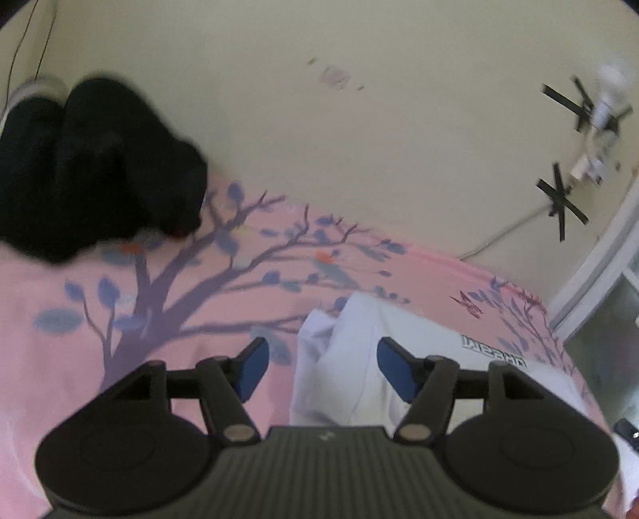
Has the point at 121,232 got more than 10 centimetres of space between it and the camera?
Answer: yes
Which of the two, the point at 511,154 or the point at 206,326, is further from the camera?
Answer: point at 511,154
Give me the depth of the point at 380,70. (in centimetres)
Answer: 35.1
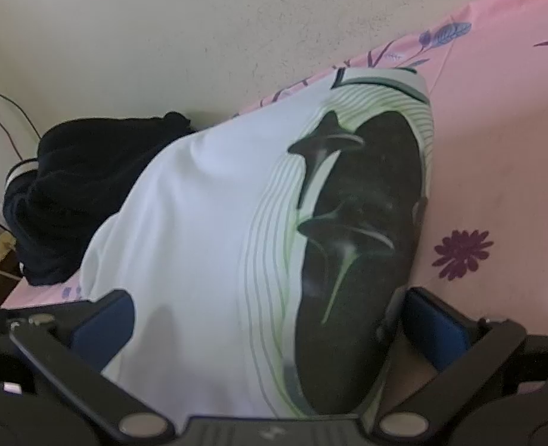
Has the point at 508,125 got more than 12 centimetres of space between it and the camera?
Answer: yes
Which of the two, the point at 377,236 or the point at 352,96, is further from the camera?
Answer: point at 352,96
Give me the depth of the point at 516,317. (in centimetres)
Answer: 13.1
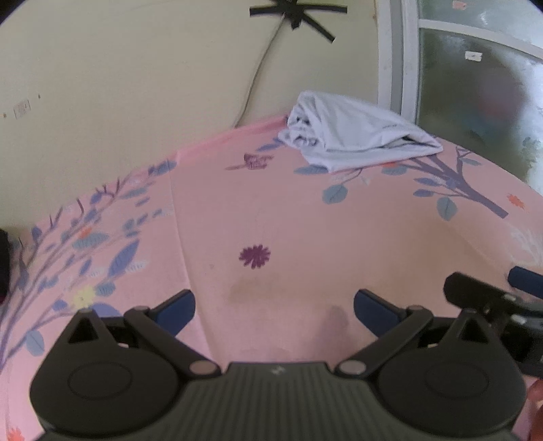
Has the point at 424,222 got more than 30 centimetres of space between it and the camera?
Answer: no
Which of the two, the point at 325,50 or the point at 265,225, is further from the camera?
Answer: point at 325,50
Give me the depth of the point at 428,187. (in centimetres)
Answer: 27.3
